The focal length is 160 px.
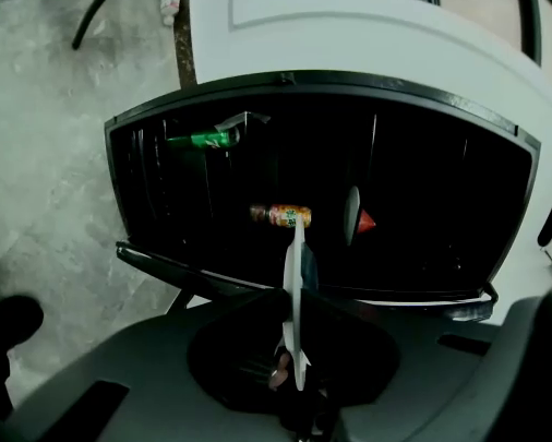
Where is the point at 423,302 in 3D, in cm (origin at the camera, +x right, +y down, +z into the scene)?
(28.8, 16.8, 23.9)

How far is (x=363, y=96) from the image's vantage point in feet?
0.51

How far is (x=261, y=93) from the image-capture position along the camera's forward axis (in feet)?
0.61

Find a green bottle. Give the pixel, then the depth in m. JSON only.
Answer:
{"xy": [205, 136], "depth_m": 0.352}

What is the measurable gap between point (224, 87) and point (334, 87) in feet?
0.51

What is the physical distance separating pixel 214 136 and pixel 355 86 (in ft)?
1.02

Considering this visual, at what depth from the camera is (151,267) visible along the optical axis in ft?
1.20

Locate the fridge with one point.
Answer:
(423, 184)

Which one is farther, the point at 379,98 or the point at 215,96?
the point at 215,96

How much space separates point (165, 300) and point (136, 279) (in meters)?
0.20

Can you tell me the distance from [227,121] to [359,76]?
8.72 inches

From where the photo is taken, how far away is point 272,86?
17.9 cm

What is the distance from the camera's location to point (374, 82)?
5.64 inches

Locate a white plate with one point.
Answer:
(292, 261)

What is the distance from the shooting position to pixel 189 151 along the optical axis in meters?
0.43

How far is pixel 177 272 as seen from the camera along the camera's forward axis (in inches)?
13.69

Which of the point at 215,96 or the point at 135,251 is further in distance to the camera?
the point at 135,251

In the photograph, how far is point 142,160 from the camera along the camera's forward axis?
14.05 inches

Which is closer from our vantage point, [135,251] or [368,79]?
[368,79]

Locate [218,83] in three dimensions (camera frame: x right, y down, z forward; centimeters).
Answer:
(-8.7, -20.0, 19.2)
